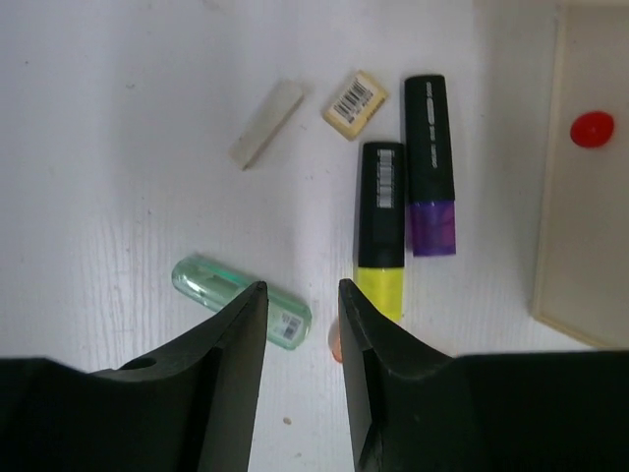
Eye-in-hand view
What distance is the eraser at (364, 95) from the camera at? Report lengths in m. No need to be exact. 0.22 m
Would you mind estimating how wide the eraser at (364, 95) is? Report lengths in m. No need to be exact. 0.02 m
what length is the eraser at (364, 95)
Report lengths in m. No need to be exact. 0.03 m
